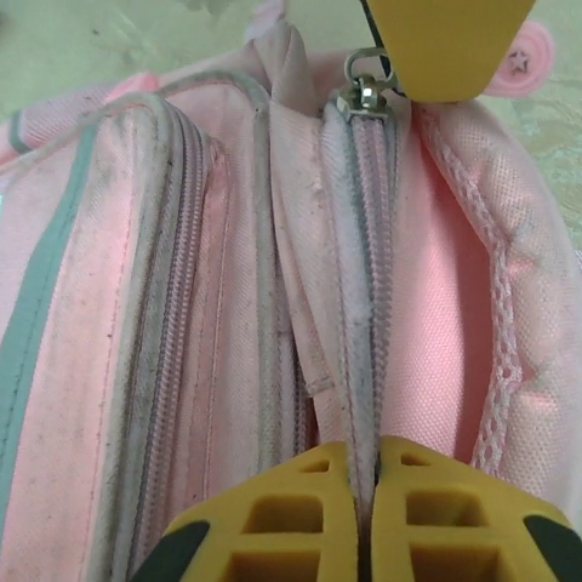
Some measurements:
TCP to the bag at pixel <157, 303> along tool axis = 3.7cm
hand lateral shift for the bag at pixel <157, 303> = left by 5.3cm
